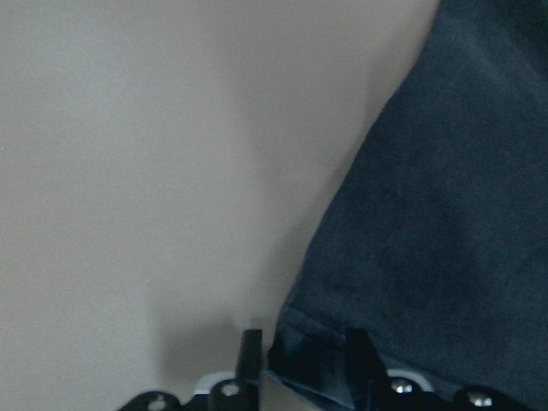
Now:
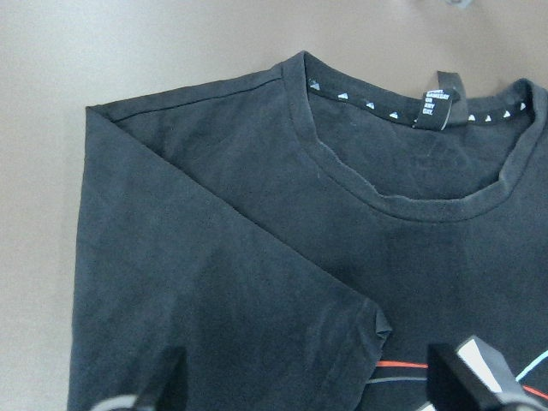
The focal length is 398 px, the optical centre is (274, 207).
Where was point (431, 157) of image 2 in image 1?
out of view
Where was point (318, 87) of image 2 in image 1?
out of view
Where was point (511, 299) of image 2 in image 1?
out of view
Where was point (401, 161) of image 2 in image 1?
out of view
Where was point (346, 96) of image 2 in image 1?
out of view
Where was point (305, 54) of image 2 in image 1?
out of view
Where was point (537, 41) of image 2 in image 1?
out of view
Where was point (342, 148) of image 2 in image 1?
out of view
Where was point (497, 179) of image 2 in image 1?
out of view
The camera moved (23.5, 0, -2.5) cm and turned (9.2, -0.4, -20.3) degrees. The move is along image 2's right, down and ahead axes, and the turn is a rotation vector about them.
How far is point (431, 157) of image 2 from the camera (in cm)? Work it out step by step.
Match in image 1: out of view, so can't triangulate
Depth ≈ 27.6 cm
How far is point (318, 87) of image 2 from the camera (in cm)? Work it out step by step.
Match in image 1: out of view, so can't triangulate
Depth ≈ 27.1 cm
